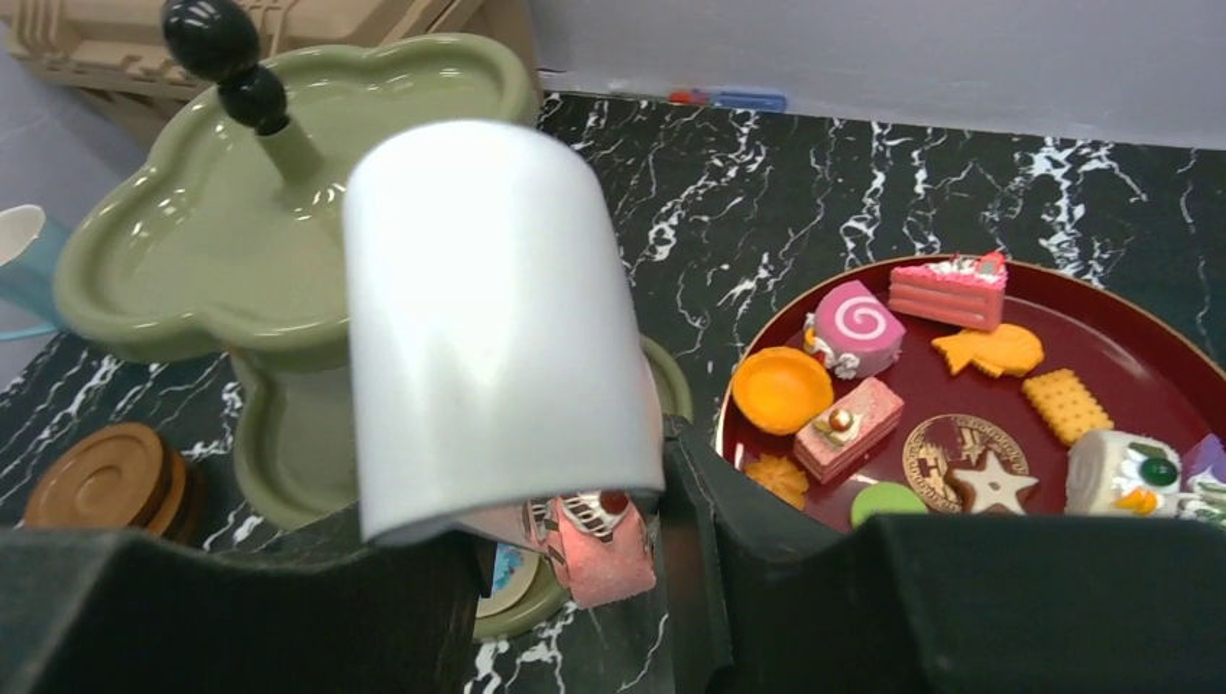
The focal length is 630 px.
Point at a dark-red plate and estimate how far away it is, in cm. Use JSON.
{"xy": [1155, 382], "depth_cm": 39.0}
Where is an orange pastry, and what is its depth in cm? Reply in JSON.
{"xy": [1002, 350], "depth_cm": 40.4}
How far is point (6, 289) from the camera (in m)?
0.531
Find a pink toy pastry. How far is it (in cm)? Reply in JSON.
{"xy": [853, 328], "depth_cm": 41.4}
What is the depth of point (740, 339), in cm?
47.1
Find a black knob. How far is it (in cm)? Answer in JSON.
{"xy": [210, 35], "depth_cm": 20.5}
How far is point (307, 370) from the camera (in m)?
0.212
